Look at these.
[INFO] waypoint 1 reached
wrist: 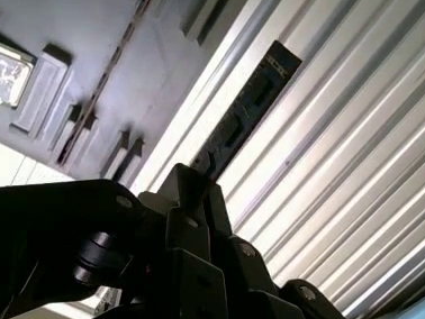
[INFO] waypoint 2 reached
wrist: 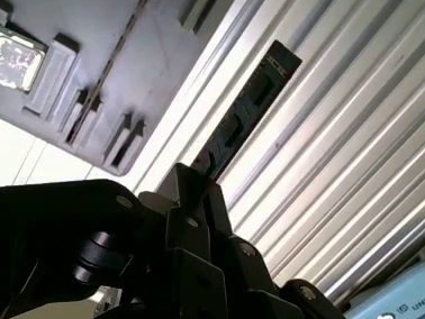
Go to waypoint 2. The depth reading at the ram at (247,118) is 0.141 m.
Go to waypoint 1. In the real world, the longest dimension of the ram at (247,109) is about 0.046 m.
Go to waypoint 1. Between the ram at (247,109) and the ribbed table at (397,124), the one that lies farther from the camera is the ribbed table.
